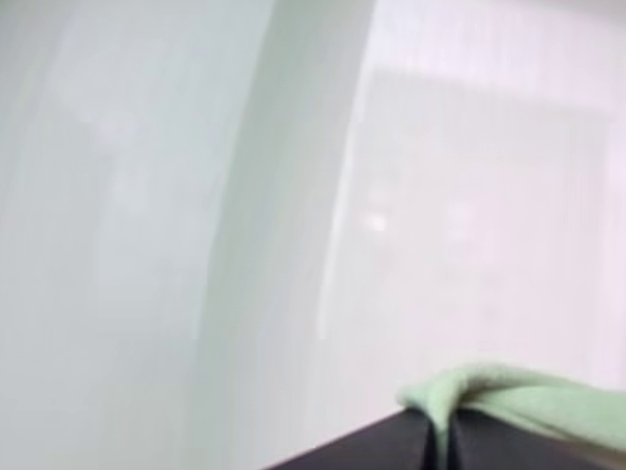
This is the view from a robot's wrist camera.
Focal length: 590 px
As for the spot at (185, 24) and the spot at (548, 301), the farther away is the spot at (185, 24).
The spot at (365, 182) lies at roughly 27 in from the camera.
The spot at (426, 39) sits 28 in from the camera.
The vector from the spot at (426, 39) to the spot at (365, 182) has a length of 8 in.
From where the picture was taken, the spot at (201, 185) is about 27 in away.
